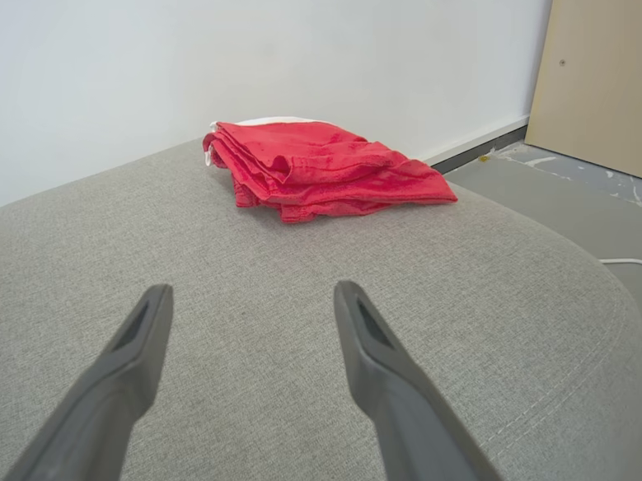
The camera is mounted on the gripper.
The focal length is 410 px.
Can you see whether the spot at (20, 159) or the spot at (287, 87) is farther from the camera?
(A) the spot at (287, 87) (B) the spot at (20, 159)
A
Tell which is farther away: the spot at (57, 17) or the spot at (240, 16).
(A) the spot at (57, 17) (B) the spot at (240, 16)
B
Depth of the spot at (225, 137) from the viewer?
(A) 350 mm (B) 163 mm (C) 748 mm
A
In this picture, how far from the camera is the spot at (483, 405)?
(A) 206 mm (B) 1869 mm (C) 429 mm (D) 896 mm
A
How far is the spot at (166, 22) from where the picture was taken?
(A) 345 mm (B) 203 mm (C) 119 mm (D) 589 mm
D
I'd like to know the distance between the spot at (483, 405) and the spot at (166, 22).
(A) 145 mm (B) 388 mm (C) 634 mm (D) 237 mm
C
